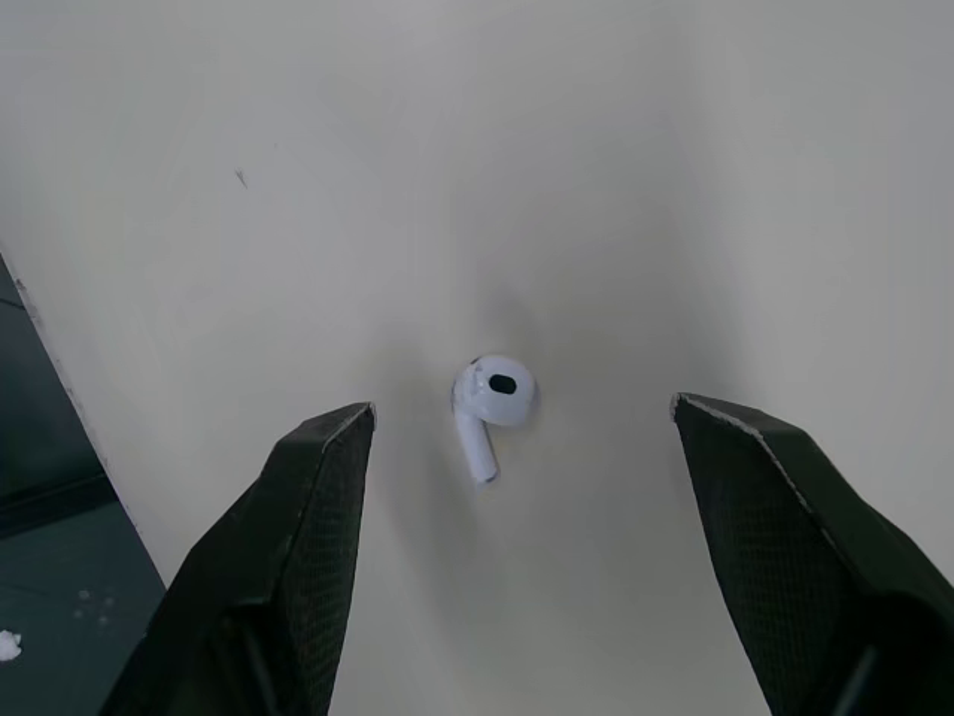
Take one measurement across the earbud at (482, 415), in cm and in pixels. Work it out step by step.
Physical size ≈ 2.2 cm
Edge pixels: (464, 450), (512, 359)
Size in the image = √((512 − 464)² + (450 − 359)²) = 103 px
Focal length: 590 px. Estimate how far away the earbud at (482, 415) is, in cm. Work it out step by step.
Distance from the camera = focal length × physical size ÷ size in the image = 590 × 2.2 ÷ 103 = 12.6 cm
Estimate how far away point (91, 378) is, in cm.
12.1
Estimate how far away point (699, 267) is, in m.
0.119
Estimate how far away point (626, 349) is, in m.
0.122
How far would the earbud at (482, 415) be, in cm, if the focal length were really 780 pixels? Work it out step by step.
Distance from the camera = focal length × physical size ÷ size in the image = 780 × 2.2 ÷ 103 = 16.7 cm
